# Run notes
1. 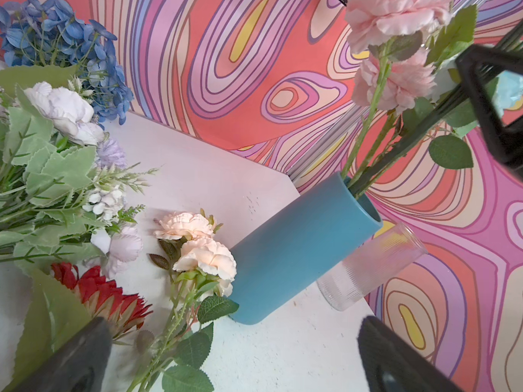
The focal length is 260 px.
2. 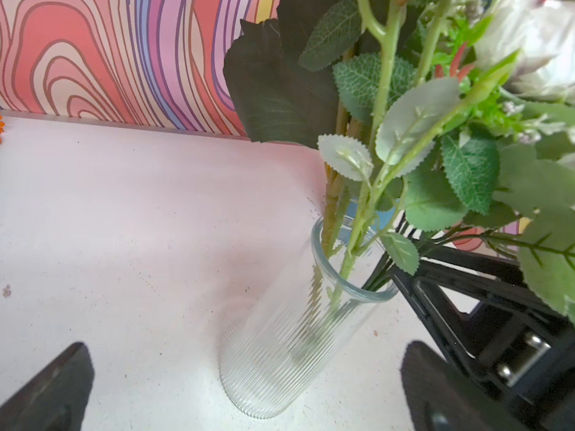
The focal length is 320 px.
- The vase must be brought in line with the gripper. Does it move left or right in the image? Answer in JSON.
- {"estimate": "left"}
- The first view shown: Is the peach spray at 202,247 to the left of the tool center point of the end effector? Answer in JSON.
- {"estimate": true}
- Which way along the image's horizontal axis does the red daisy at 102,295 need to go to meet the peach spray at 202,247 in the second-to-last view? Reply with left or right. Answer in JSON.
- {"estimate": "right"}
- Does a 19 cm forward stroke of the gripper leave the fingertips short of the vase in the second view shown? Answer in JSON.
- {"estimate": false}
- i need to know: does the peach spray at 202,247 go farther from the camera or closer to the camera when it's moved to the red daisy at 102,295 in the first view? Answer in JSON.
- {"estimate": "closer"}
